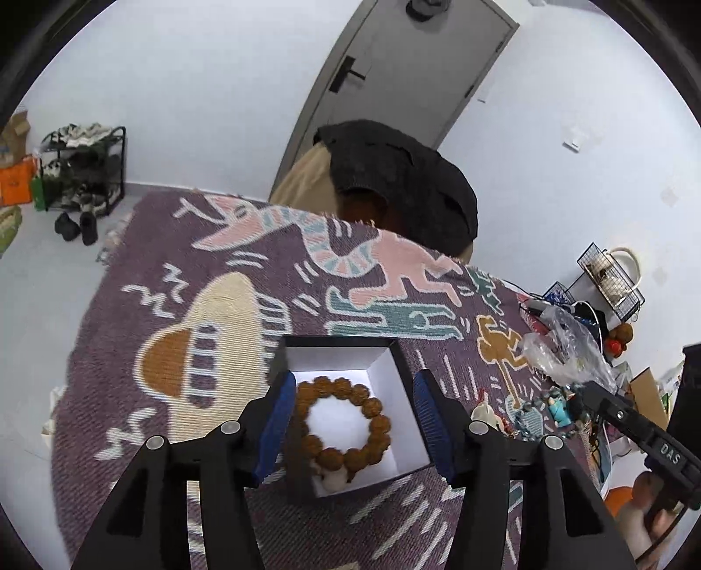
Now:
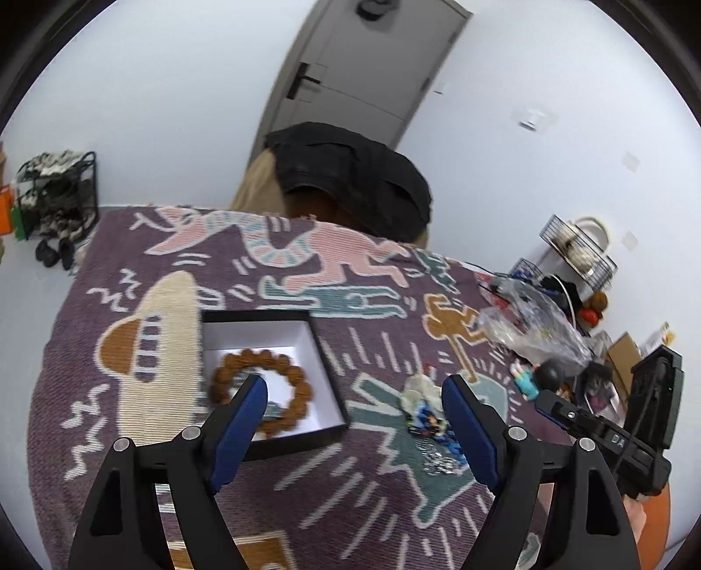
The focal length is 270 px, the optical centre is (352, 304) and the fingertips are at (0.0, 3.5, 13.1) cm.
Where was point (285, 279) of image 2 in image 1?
[351, 291]
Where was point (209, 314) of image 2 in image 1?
[290, 338]
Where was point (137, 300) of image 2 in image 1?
[186, 305]
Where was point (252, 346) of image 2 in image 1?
[328, 373]
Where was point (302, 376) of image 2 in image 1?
[379, 409]
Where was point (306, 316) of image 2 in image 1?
[390, 343]
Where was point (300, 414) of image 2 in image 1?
[379, 448]
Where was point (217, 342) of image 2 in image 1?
[289, 366]
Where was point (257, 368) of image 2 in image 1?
[331, 397]
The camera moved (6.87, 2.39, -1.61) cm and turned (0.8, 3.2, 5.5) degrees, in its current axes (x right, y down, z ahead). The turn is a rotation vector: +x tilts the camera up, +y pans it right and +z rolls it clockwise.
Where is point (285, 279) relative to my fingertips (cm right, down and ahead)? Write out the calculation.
Match in image 1: (351, 291)
Lens distortion: small
With the camera's turn undone = (351, 291) rotated by (-0.8, -3.2, -5.5) degrees = (335, 296)
Disparity in x = 335 - 285 = 50 px
Pixels from centre = 335 - 352 = -17 px
Depth = (focal length · move right - pixels from centre · move ahead) / disparity = (270 · 6.87 - (-17) · (-1.61)) / 50 = (1854.9 - 27.37) / 50 = 1827.53 / 50 = 36.6 cm
Right of the camera ≈ -9.4 cm
Down from the camera ≈ -3.5 cm
From the fingertips = (right, down, depth) - fingertips = (-9.4, -3.5, 36.6) - (0.0, 3.5, 13.1) = (-9.4, -7.0, 23.5) cm
Is that point where the fingertips would close? no
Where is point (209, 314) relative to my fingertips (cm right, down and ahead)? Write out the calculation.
Match in image 1: (290, 338)
Lens distortion: too large to triangulate
Depth ≈ 20.6 cm
Right of the camera ≈ -12.1 cm
Down from the camera ≈ 0.8 cm
From the fingertips = (right, down, depth) - fingertips = (-12.1, 0.8, 20.6) - (0.0, 3.5, 13.1) = (-12.1, -2.7, 7.5) cm
Is that point where the fingertips would close? no
